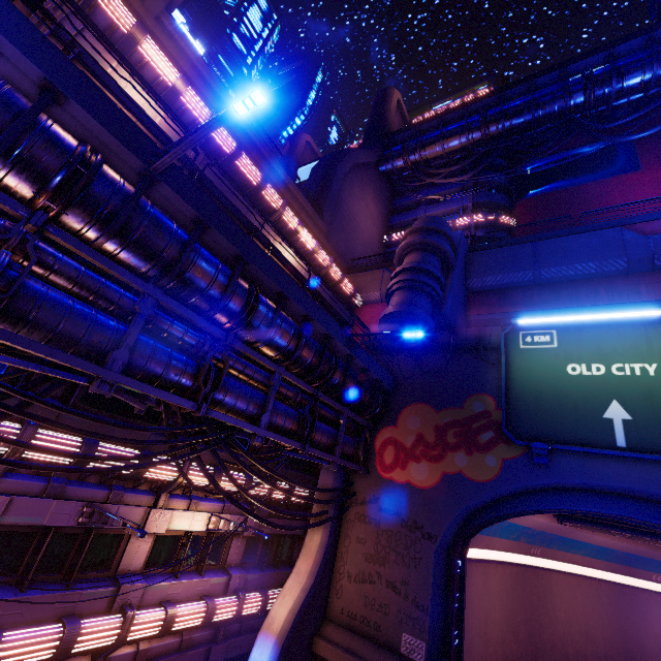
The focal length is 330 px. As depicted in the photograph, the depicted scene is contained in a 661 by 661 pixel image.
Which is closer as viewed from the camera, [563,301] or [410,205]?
[563,301]

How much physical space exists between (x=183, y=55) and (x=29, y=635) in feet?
75.1

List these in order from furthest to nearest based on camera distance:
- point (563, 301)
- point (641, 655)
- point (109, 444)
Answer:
point (641, 655)
point (563, 301)
point (109, 444)

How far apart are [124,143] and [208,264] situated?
310 centimetres

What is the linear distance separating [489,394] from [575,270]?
8.88m

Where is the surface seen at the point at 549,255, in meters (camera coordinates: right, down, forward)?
(12.57, -4.29, 18.92)

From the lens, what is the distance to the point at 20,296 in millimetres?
6230

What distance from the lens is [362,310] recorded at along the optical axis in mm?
25078

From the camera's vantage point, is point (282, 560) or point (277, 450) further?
point (282, 560)

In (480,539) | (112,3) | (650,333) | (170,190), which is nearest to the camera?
(170,190)

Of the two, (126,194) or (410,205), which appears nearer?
(126,194)

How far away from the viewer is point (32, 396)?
653 centimetres

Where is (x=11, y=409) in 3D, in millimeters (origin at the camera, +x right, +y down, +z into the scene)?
(-5912, 1466, 6133)

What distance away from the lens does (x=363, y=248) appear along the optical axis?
3362 cm

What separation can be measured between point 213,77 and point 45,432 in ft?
60.6

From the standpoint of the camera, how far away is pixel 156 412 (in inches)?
507

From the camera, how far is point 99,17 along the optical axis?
1138 cm

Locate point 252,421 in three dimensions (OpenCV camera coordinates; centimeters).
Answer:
(-262, 307, 1110)

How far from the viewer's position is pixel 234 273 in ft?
31.0

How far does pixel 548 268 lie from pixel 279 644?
21693mm

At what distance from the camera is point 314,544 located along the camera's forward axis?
48.6ft

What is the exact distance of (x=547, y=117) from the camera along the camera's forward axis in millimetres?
30031

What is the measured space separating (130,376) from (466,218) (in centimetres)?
3352
